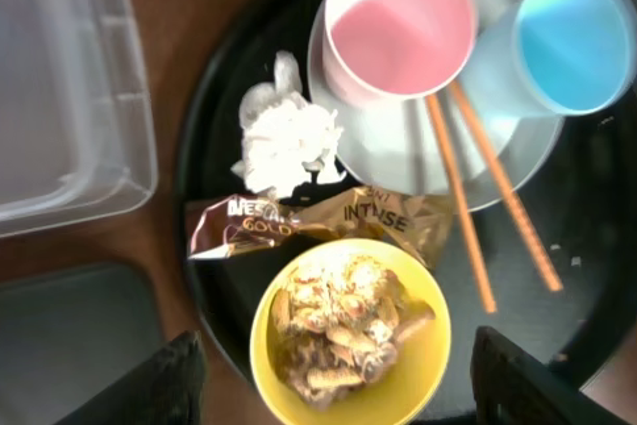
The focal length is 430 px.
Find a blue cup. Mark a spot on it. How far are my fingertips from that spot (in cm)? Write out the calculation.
Where the fingertips would meet: pixel (337, 350), depth ≈ 9.5 cm
Blue cup: pixel (553, 66), depth ≈ 27.1 cm
Ahead = object depth - fingertip depth = 27.1 - 9.5 = 17.6 cm
Right of the fingertips ≈ 13.6 cm
Down from the fingertips ≈ -11.9 cm
Total distance = sqrt(ahead^2 + right^2 + down^2) = sqrt(17.6^2 + 13.6^2 + (-11.9)^2) = 25.2 cm
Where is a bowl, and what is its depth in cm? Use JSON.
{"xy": [381, 408], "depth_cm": 26.4}
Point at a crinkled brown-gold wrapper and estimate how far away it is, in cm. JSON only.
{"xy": [245, 224], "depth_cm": 25.5}
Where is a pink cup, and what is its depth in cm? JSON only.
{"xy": [400, 16], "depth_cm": 23.9}
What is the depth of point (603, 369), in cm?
32.3
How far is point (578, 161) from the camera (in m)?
0.332
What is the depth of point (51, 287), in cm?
25.7
